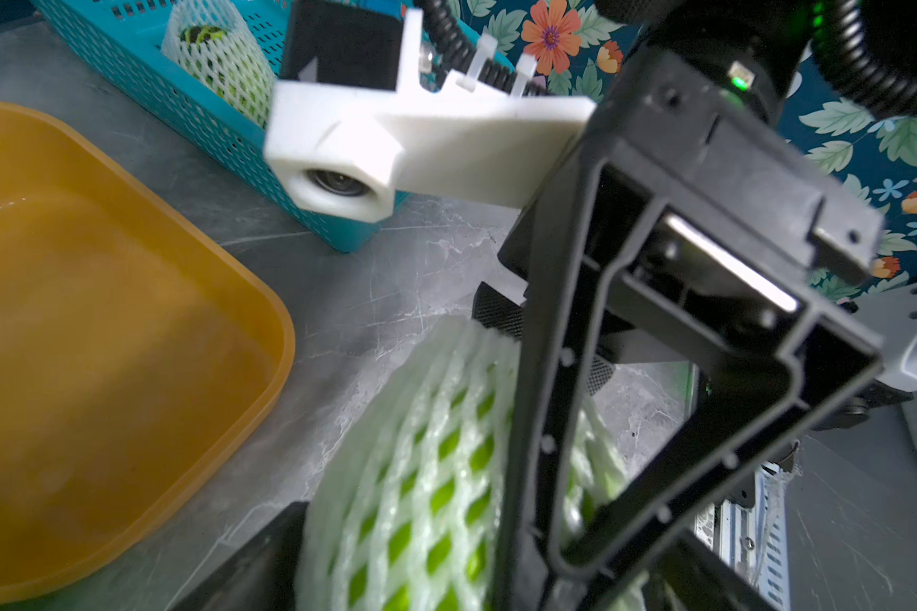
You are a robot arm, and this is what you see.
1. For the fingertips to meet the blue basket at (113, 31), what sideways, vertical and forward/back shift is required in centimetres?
21.7 cm to the left, 13.6 cm up and 19.6 cm forward
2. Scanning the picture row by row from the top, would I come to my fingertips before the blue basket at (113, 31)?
no
